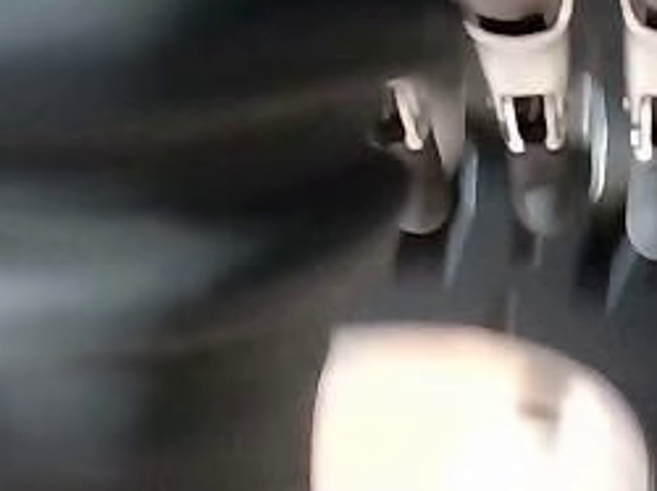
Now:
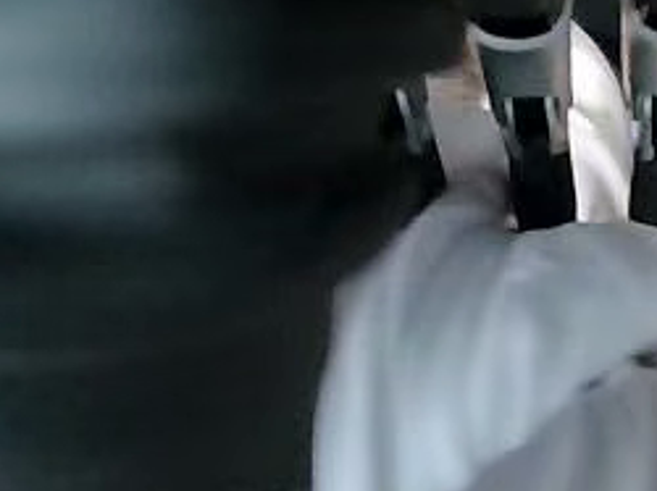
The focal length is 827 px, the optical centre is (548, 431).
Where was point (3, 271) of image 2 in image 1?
on the gripper
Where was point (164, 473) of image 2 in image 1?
on the gripper
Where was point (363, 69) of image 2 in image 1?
on the gripper
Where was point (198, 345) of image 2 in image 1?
on the gripper
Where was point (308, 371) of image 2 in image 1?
on the gripper
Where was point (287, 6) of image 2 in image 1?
on the gripper
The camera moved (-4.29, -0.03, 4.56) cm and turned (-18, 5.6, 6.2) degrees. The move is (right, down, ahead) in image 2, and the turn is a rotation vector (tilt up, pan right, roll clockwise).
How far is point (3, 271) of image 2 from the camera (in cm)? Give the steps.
Match in image 1: it moves with the camera, so can't triangulate
Depth ≈ 5.3 cm
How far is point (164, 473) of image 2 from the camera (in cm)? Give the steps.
Match in image 1: it moves with the camera, so can't triangulate
Depth ≈ 6.7 cm
